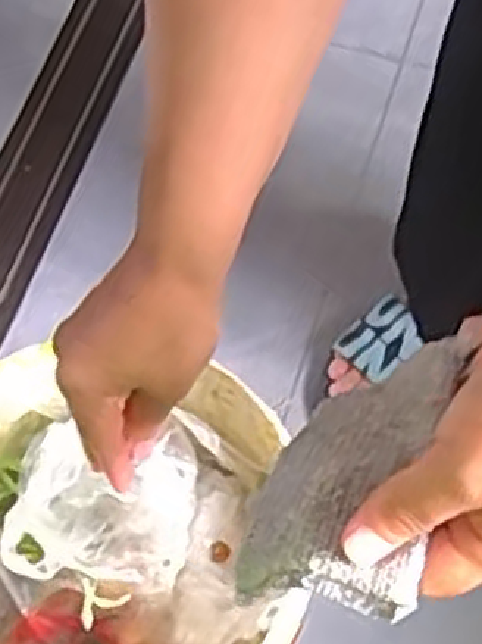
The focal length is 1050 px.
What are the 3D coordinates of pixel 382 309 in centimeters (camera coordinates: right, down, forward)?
(12.8, -1.1, 96.5)

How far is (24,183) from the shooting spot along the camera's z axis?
107.8 cm

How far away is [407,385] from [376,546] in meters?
0.075

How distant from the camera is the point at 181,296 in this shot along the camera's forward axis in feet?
1.499

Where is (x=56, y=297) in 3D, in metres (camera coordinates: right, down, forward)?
(-0.182, -0.024, 1.033)

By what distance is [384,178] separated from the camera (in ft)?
3.396

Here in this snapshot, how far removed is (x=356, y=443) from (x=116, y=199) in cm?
70.8

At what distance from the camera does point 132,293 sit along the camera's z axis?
0.465 metres

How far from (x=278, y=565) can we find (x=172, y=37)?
20.5 cm

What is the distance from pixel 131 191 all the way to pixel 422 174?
0.369 meters

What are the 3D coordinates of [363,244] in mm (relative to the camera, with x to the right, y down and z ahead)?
(118, -74, 1029)

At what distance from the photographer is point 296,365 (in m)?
0.995

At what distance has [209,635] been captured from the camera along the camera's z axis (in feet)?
2.131

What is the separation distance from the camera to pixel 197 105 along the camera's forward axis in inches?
16.34

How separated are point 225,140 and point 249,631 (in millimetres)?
333

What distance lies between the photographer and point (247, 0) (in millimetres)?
393

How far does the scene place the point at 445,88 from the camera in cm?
72.1
